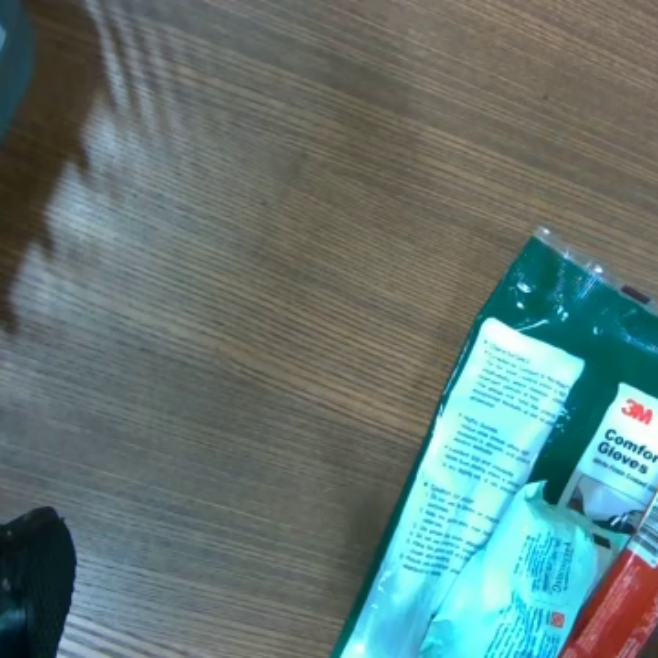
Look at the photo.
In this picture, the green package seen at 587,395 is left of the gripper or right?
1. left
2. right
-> 2. right
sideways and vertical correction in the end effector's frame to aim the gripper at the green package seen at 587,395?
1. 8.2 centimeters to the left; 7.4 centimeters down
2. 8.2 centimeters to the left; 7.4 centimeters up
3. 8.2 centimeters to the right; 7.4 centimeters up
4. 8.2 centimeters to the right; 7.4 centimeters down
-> 4. 8.2 centimeters to the right; 7.4 centimeters down
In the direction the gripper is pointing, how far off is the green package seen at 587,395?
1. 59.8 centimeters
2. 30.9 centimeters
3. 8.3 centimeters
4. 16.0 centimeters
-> 4. 16.0 centimeters
